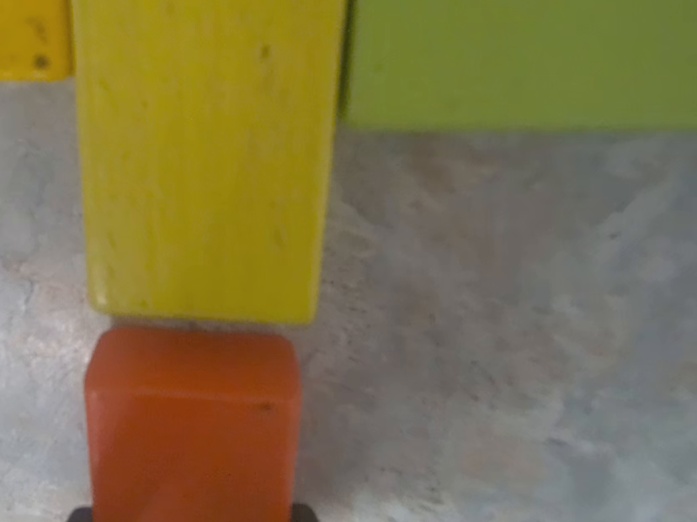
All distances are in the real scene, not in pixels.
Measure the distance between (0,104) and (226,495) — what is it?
6.2cm

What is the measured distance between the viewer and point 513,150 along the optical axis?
0.281 ft

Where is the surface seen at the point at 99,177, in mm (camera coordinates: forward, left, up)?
(63, 30, 9)

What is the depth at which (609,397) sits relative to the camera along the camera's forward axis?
0.348 feet

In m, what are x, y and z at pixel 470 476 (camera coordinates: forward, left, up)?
(0.110, -0.018, -0.034)

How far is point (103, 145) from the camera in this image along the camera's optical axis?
2.41 inches

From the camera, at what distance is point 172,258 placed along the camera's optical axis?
2.67 inches

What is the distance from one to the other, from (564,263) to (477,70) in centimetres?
3.8

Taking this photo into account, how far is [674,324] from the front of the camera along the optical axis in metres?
0.102

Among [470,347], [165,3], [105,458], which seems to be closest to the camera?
[165,3]

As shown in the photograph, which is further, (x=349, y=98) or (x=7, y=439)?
(x=7, y=439)

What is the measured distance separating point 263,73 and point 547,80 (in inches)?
1.19

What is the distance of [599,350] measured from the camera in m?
0.102

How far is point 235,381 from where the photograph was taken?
0.258 ft

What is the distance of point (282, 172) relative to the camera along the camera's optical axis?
6.6cm

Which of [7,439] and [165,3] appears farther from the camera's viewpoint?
[7,439]

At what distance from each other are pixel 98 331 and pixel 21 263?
0.016 meters

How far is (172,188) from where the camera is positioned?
65mm

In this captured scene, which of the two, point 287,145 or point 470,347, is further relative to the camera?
point 470,347

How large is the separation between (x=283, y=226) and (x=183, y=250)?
1.3cm

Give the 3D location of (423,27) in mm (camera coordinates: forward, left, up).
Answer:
(63, -7, 23)

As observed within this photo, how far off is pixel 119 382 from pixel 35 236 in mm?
25

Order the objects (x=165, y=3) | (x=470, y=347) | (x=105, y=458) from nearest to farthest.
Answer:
(x=165, y=3) < (x=105, y=458) < (x=470, y=347)
